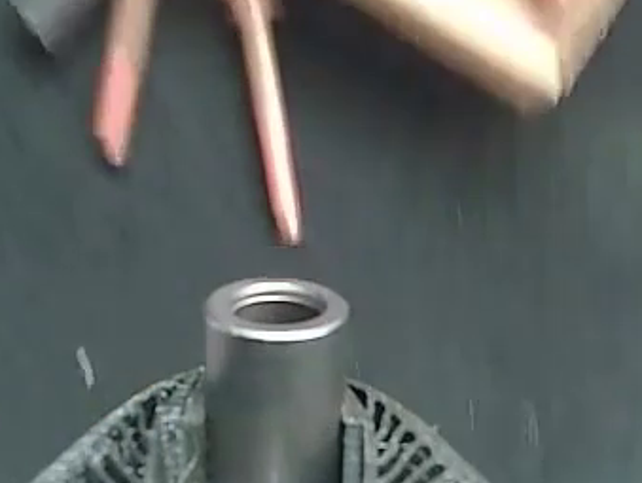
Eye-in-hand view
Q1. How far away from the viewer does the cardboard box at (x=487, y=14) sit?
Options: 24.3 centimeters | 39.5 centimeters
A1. 24.3 centimeters

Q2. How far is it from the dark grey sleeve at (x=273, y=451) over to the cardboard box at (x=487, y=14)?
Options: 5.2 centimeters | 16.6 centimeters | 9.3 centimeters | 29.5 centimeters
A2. 16.6 centimeters

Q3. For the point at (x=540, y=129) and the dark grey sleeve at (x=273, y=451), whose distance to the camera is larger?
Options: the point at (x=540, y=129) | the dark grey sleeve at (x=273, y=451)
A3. the point at (x=540, y=129)

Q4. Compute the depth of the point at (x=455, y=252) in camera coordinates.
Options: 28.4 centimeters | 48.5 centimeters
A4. 28.4 centimeters

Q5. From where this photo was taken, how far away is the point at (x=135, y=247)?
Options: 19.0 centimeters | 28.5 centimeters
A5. 28.5 centimeters

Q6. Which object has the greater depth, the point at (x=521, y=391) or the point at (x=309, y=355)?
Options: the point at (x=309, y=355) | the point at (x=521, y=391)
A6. the point at (x=521, y=391)

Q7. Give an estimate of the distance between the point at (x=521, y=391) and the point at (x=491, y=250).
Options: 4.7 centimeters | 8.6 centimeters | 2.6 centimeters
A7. 4.7 centimeters

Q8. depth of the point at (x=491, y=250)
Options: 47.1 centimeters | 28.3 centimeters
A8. 28.3 centimeters

